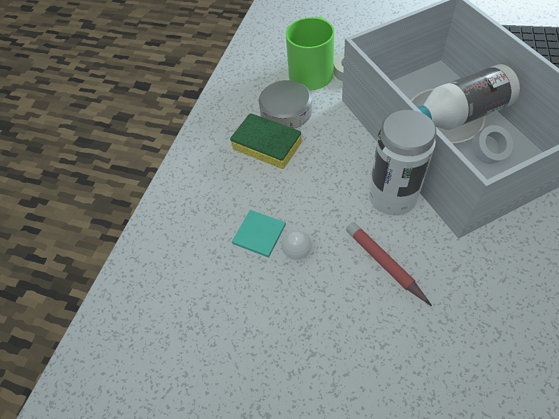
Could you figure out which of the marker at pixel column 386, row 261 and the mug at pixel column 310, row 59 is farther away?
The mug
Depth comparison between the bottle at pixel column 472, row 97 and the can at pixel column 286, row 103: which is farther?
The can
Depth to the spot at column 115, row 156, please.
1.834 metres
Need depth of the spot at column 553, row 28 from the camera.
0.772 metres
What depth would a depth sensor at the camera report for the spot at column 408, row 283?
0.545 metres
Please report the distance between the lens and the spot at column 43, row 263.
1.586 metres
Find out if the spot at column 248, row 403 is farther than 0.23 metres from the camera
(yes/no)
Yes
How far away from the viewer does the spot at column 150, row 27 sit?
2.290 metres
